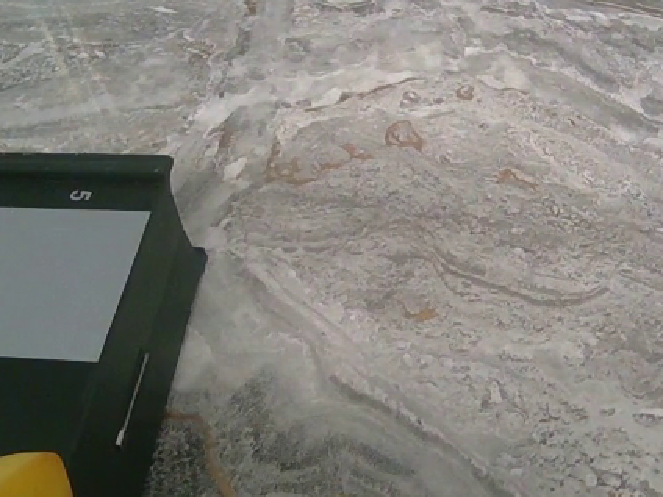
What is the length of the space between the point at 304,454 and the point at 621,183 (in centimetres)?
13.5

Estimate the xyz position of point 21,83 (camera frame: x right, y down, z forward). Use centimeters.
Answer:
(-12.7, -6.8, 25.7)

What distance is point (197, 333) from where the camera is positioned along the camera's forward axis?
17.7 cm

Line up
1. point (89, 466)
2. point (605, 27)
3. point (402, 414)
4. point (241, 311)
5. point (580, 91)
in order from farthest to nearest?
1. point (605, 27)
2. point (580, 91)
3. point (241, 311)
4. point (402, 414)
5. point (89, 466)

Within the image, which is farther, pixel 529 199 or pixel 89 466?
pixel 529 199

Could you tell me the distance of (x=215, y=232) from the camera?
0.655 feet

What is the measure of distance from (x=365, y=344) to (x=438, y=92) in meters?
0.112

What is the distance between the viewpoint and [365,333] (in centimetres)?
17.2

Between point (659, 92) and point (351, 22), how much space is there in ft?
0.424

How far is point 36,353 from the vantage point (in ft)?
0.426

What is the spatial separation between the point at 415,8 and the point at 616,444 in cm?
20.2

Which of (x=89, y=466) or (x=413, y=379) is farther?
(x=413, y=379)

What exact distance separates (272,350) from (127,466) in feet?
0.159

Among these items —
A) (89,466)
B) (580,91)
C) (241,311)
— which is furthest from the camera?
(580,91)

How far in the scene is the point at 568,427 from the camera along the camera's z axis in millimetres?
151

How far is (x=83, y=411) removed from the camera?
0.122 m

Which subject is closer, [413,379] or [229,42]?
[413,379]

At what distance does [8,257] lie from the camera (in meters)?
0.146

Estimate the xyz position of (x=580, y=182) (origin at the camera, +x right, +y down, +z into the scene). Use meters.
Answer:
(0.084, -0.022, 0.201)

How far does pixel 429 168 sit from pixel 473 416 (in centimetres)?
9.0

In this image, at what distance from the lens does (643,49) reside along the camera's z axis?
24.3 cm

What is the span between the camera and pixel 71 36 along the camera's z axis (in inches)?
10.88

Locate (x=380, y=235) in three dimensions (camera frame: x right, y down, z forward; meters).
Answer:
(0.016, -0.004, 0.194)
